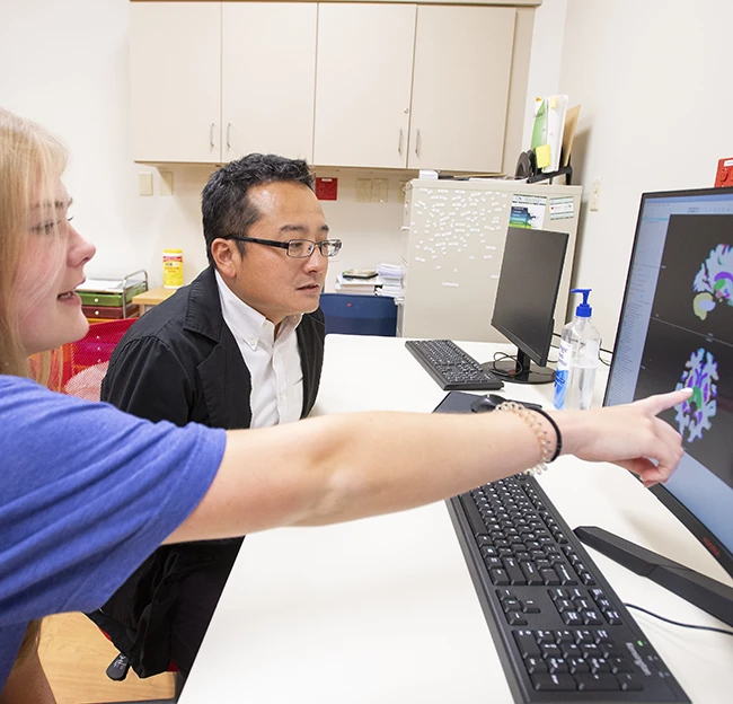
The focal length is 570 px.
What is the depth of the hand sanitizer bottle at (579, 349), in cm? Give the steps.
Endpoints: (588, 288), (570, 409)
Real size: about 29.2 cm
Size in pixels = sqrt((588 - 570)^2 + (409 - 288)^2) = 122 px
Distance from the camera = focal length * real size / size in pixels = 570 * 29.2 / 122 = 136.4 cm
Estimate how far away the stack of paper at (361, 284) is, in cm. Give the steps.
Endpoints: (334, 283), (381, 284)
Real size: about 24.0 cm
Size in pixels = sqrt((381 - 334)^2 + (284 - 283)^2) = 47 px
Distance from the camera = focal length * real size / size in pixels = 570 * 24.0 / 47 = 291.1 cm
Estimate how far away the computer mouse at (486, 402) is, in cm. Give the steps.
Endpoints: (470, 406), (506, 400)
Real size: about 7.5 cm
Size in pixels = sqrt((506 - 470)^2 + (406 - 400)^2) = 36 px
Distance from the camera = focal length * real size / size in pixels = 570 * 7.5 / 36 = 118.8 cm
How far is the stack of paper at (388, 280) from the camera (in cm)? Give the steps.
Endpoints: (394, 263), (394, 298)
Real size: about 17.7 cm
Size in pixels = 298 - 263 = 35 px
Distance from the camera = focal length * real size / size in pixels = 570 * 17.7 / 35 = 288.3 cm
